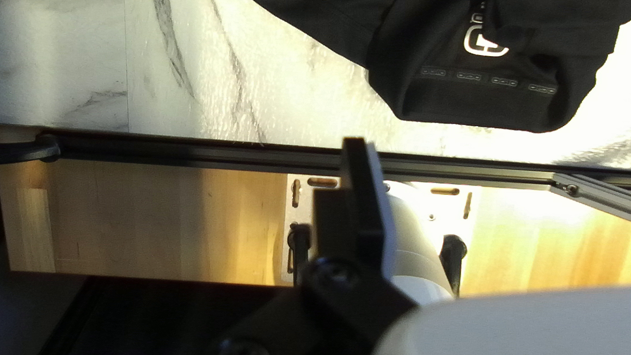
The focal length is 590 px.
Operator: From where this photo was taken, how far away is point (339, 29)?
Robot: 0.506 m
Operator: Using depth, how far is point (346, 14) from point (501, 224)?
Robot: 0.259 m
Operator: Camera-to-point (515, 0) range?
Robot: 0.489 m
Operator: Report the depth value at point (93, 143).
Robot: 0.541 m
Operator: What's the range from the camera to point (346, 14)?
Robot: 0.500 m
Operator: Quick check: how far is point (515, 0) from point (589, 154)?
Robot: 0.169 m
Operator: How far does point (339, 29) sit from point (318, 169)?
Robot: 0.129 m
